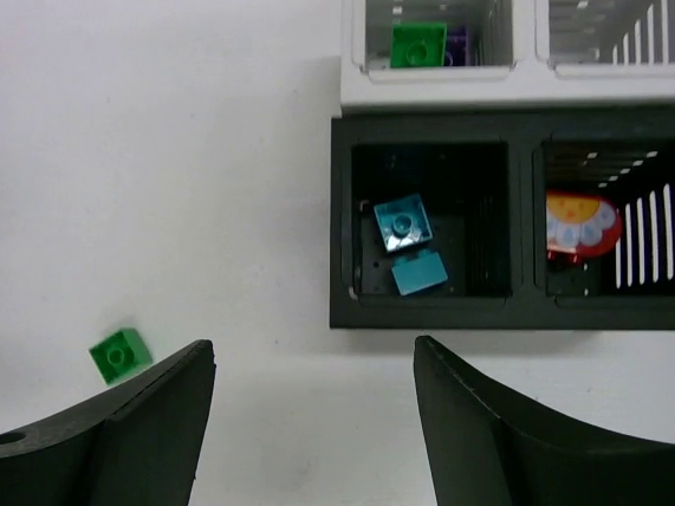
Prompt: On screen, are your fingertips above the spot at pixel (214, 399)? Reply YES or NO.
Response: YES.

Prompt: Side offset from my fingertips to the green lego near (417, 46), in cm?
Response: 6 cm right, roughly.

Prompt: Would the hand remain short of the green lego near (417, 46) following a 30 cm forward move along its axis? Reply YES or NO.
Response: NO

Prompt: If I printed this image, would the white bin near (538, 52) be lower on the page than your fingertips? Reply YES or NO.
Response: NO.

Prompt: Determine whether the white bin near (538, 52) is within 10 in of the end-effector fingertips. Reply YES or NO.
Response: YES

